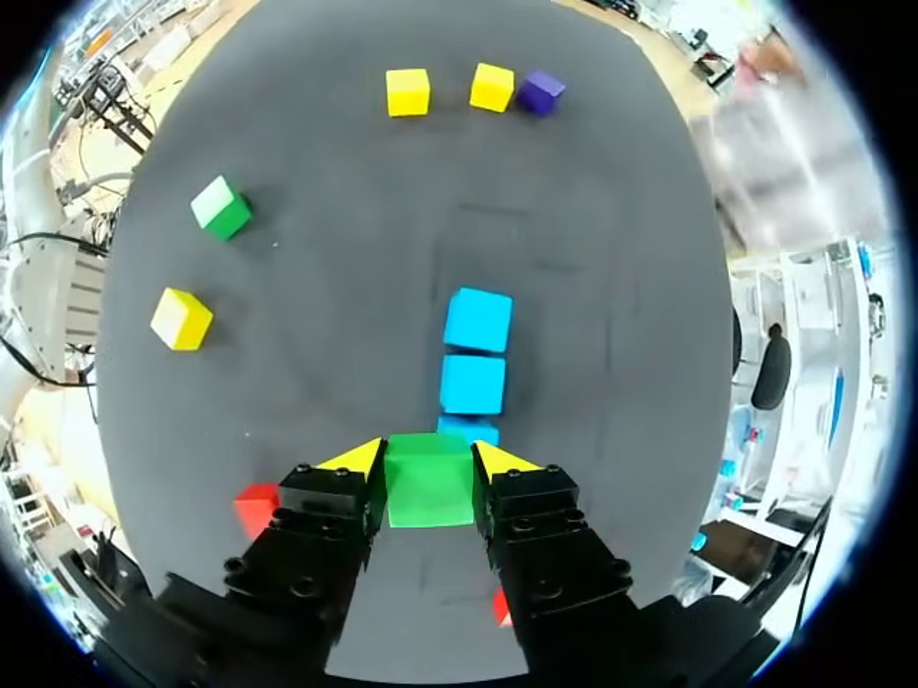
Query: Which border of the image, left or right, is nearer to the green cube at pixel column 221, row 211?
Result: left
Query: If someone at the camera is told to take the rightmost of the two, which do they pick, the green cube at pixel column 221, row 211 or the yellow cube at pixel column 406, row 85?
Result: the yellow cube
